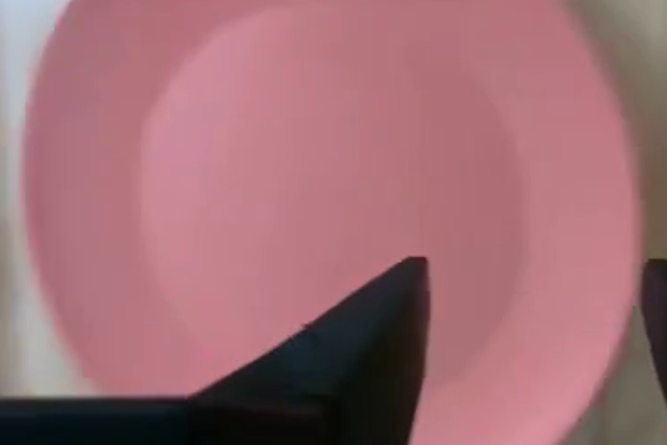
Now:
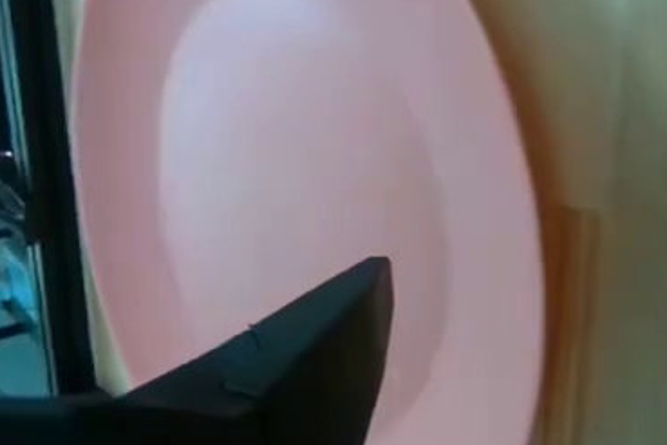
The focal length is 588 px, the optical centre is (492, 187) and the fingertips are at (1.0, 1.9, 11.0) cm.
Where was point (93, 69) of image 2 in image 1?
[57, 83]
